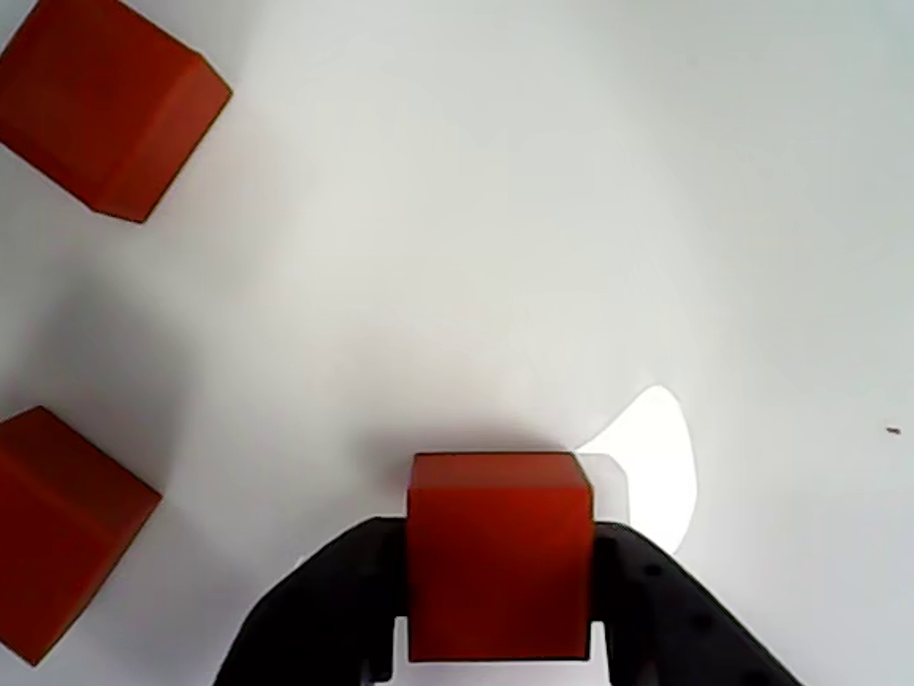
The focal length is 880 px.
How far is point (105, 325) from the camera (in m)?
0.108
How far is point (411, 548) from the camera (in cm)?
9.9
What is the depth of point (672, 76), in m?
0.114
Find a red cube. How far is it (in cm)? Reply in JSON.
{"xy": [499, 523], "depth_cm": 9.9}
